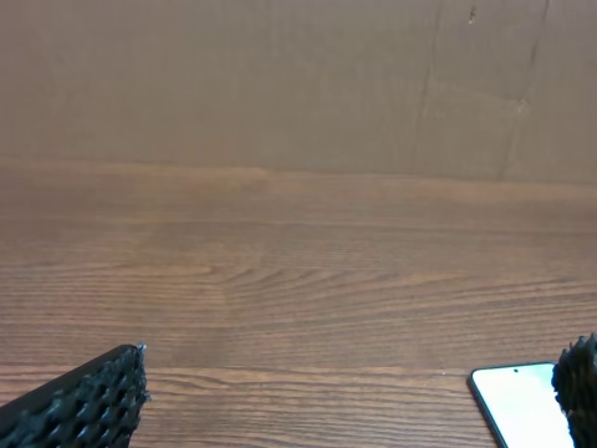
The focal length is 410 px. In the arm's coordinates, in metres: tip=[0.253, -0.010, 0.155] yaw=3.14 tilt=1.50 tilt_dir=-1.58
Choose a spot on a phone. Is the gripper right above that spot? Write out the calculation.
Phone: pixel (511, 387)
Where the gripper would land: below the picture
Error right in the picture: about 0.138 m
Error up in the picture: about 0.126 m
Picture right, in the arm's axes = (cos(yaw), sin(yaw)) = (cos(3.14), sin(3.14)) = (-1.000, 0.002)
Picture up, in the arm's axes = (-sin(yaw), cos(yaw)) = (-0.002, -1.000)
Move = error right * picture right + error up * picture up = 0.138 * (-1.000, 0.002) + 0.126 * (-0.002, -1.000) = (-0.138, -0.126) m
Goal = tip + move = (0.253, -0.010) + (-0.138, -0.126) = (0.115, -0.136) m
Distance to move = sqrt((-0.138)^2 + (-0.126)^2) = 0.187 m
Lined up (within 0.02 m)? 0.187 >= 0.02, so no
